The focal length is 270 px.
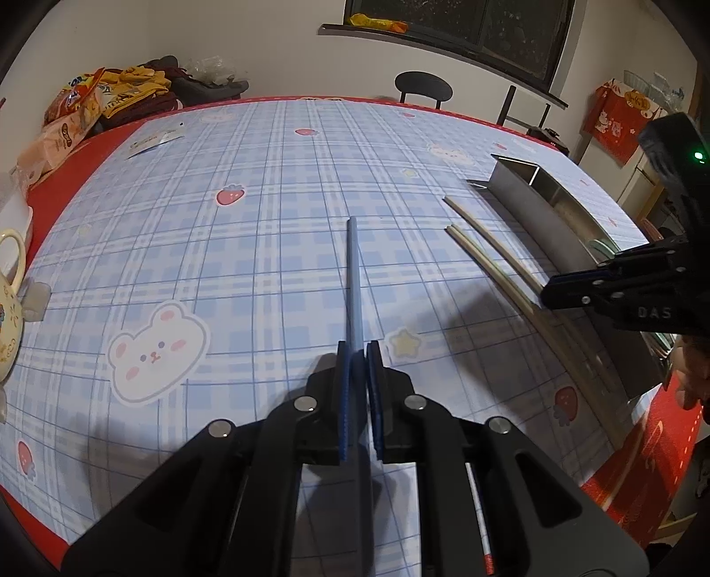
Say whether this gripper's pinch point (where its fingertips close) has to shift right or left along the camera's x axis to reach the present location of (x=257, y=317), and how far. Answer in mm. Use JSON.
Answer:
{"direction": "left", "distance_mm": 52}

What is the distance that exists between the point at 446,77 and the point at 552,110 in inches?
33.43

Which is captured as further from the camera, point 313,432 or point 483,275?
point 483,275

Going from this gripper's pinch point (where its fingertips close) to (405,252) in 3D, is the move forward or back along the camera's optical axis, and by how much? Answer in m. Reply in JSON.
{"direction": "forward", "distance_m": 0.053}

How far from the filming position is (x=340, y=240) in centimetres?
18.2

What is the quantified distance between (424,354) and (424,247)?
0.084 meters

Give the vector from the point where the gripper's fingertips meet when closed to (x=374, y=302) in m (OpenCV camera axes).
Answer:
(0.011, -0.025, 0.023)

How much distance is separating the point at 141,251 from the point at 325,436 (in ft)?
0.598

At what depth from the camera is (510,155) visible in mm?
389

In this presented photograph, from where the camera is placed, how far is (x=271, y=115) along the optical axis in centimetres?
34.0

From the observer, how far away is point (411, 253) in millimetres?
184

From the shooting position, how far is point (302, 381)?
0.394 ft

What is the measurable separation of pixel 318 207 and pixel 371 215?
0.040 m

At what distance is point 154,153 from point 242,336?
0.301 meters

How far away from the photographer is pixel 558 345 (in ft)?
0.485

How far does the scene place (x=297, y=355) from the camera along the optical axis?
12.8 centimetres

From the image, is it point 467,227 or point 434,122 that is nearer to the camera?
point 467,227

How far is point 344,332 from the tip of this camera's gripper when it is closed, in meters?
0.015

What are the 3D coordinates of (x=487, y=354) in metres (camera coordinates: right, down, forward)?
(0.076, 0.040, 0.141)

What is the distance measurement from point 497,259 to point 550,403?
11.7 cm

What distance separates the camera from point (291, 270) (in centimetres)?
16.1

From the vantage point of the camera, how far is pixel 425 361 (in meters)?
0.135

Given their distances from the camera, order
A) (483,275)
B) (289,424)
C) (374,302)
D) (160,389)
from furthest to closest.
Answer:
(483,275), (374,302), (160,389), (289,424)

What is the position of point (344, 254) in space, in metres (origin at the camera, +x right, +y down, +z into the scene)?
(-0.007, -0.019, 0.174)

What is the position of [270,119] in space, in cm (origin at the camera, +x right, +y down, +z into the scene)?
(-12.1, -23.6, 32.7)

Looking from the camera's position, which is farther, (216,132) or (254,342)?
(216,132)

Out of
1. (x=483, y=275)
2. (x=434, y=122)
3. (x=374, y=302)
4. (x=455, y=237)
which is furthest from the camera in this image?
(x=434, y=122)
